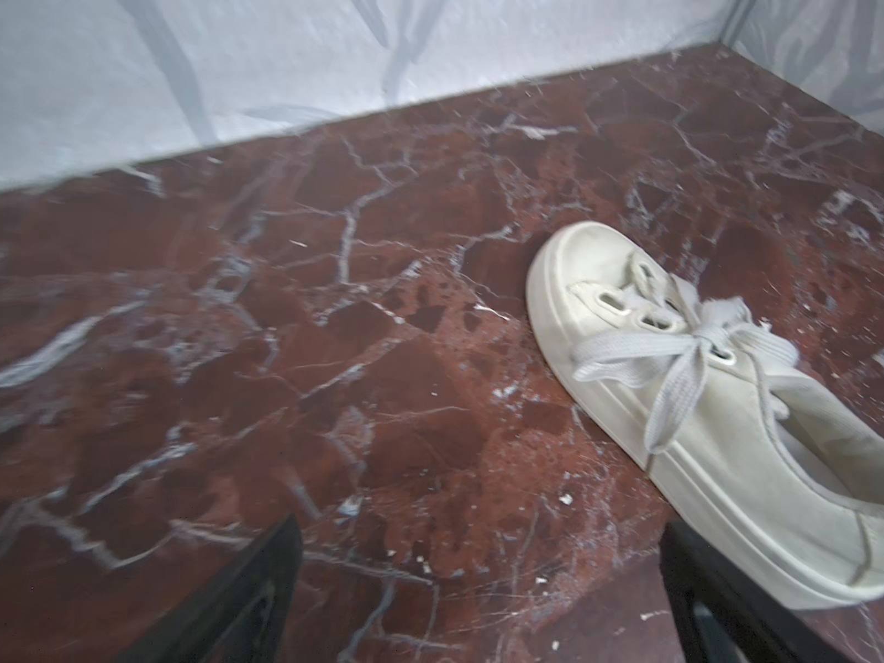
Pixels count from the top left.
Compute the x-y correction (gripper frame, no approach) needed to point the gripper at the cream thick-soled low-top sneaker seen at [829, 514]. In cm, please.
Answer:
15 centimeters right, then 5 centimeters down
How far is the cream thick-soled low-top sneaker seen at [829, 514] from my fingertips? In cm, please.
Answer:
around 16 centimeters
